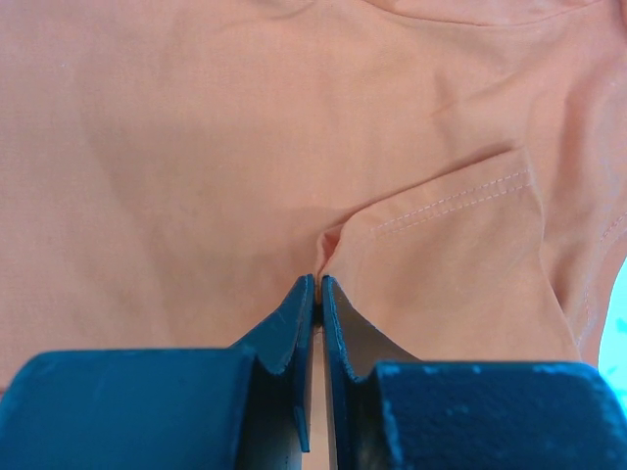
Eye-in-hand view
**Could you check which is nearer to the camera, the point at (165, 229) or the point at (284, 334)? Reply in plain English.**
The point at (284, 334) sits closer.

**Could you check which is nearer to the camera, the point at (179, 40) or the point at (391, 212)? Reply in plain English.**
The point at (179, 40) sits closer.

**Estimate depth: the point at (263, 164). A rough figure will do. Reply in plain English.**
I'd say 178mm.

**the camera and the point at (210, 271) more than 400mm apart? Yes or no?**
no

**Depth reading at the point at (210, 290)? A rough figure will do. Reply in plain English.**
About 189mm.

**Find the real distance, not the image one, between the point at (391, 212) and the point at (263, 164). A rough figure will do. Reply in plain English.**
approx 66mm

